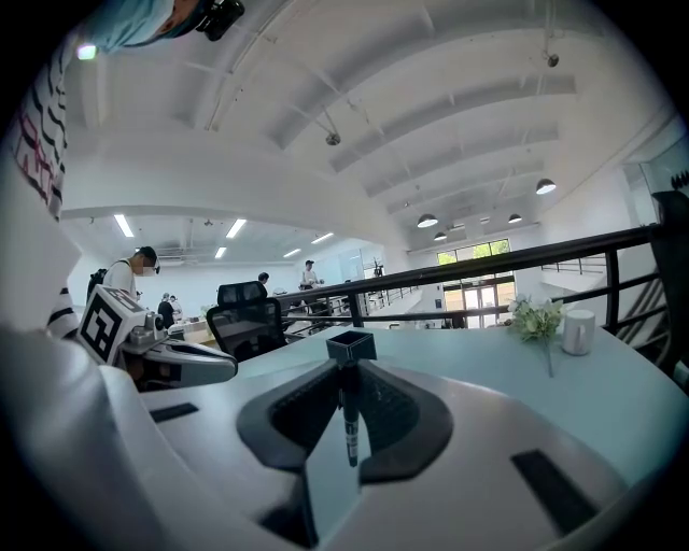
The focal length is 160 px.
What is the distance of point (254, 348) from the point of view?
991 millimetres

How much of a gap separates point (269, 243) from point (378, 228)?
3.886m

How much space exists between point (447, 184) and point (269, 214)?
16.919 feet

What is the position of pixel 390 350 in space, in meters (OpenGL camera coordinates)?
(0.159, -0.260, -0.549)

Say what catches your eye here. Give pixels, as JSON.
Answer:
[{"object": "thin dark pen", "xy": [349, 421]}]

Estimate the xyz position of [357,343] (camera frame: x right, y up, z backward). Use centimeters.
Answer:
(2.7, -15.4, -36.6)

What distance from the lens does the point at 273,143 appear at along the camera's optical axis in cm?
232.1

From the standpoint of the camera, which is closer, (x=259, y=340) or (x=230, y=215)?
(x=259, y=340)

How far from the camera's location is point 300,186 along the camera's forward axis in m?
2.846

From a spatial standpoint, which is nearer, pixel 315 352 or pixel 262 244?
pixel 315 352

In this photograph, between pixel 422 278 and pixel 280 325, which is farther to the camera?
pixel 280 325

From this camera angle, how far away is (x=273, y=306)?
1202 mm

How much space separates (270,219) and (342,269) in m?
3.687

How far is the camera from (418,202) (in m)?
5.049

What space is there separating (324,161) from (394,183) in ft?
7.017

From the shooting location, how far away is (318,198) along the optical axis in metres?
3.182

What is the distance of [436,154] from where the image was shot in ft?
10.593

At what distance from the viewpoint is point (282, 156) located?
2.500m
